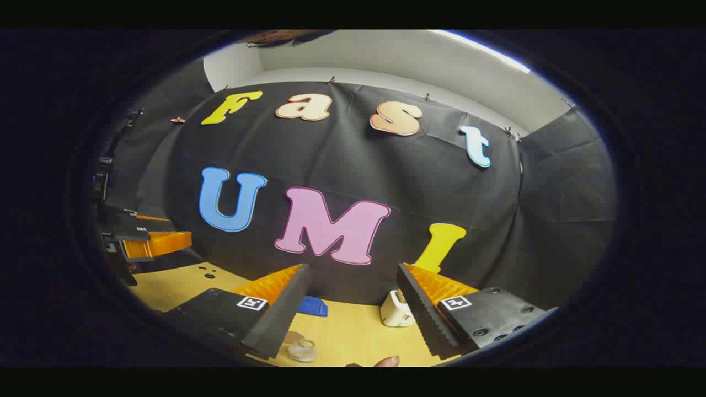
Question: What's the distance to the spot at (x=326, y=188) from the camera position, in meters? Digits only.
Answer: 0.586

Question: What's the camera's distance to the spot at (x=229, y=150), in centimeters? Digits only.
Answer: 52.7

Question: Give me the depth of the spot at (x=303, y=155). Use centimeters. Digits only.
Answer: 56.9

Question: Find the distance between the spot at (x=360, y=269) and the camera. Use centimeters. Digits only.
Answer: 63.9

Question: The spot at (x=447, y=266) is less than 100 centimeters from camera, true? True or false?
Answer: true

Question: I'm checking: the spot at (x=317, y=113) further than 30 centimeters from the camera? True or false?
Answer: true

